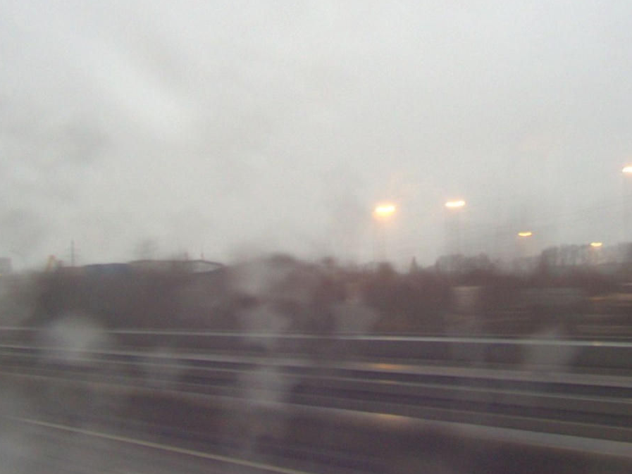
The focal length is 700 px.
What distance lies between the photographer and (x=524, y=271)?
23362 millimetres

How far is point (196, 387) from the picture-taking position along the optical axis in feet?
28.0

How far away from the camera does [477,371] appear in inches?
264

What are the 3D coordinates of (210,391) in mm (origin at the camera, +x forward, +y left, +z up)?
(8381, 1277, -1828)

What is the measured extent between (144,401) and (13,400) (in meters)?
2.60

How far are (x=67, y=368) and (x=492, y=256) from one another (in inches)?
642

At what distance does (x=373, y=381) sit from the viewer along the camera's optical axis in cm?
732

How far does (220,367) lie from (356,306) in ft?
61.8

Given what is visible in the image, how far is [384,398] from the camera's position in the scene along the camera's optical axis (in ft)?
22.4

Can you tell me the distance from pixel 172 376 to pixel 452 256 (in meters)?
19.2

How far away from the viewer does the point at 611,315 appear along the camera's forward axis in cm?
2097

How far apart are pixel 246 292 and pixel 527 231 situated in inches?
556

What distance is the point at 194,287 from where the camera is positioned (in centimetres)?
3315

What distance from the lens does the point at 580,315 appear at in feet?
69.7

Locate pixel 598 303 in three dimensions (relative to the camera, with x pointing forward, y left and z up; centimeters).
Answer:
(1981, -796, -184)

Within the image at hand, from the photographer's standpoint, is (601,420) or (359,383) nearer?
(601,420)

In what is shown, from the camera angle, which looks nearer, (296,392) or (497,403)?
(497,403)

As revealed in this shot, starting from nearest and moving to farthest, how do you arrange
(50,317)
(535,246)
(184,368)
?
(184,368) < (535,246) < (50,317)

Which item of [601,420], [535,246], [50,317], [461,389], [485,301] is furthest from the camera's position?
[50,317]

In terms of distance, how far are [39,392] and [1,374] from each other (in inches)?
53.0

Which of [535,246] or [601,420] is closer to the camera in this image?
[601,420]

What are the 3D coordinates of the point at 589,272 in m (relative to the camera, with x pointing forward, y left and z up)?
(20.96, -8.12, -1.03)

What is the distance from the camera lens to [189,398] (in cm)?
967
